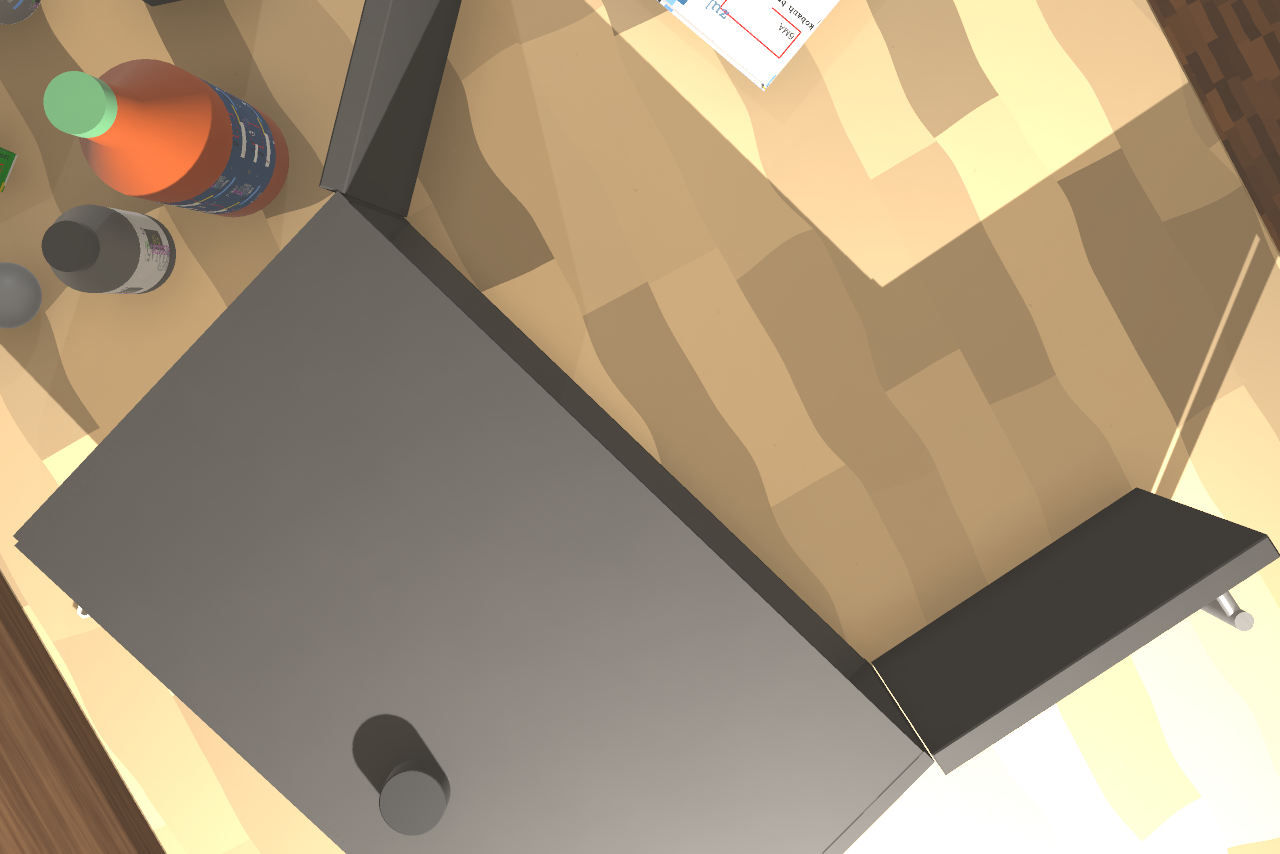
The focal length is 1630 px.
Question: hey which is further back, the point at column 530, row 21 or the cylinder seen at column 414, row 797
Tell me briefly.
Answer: The point at column 530, row 21 is farther.

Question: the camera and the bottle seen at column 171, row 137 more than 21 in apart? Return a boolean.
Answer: true

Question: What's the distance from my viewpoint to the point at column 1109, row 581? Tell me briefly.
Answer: The point at column 1109, row 581 sits about 37.5 in away.

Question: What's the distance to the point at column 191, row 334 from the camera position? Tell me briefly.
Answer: I'd estimate 42.8 in.

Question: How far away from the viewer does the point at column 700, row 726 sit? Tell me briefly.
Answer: Roughly 34.3 in.

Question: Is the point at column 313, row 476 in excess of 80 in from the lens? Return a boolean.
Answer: false

